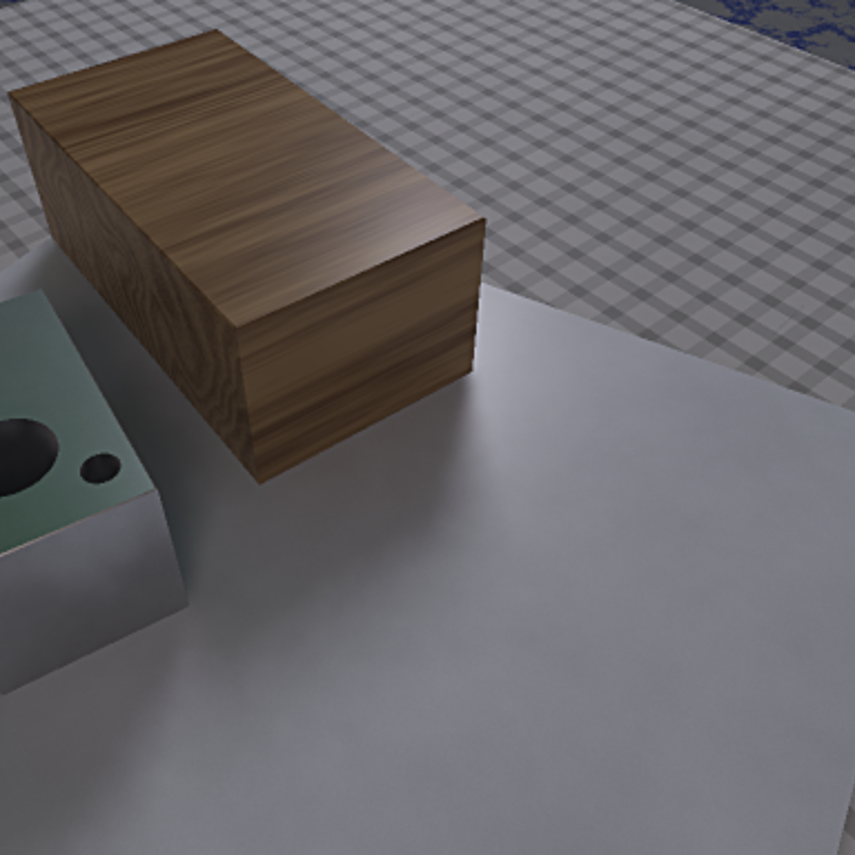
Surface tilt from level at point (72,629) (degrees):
90°
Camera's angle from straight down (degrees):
43°
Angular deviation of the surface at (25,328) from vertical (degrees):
90°
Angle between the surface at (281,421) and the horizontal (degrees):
90°
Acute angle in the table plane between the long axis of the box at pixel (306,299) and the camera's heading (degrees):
40°
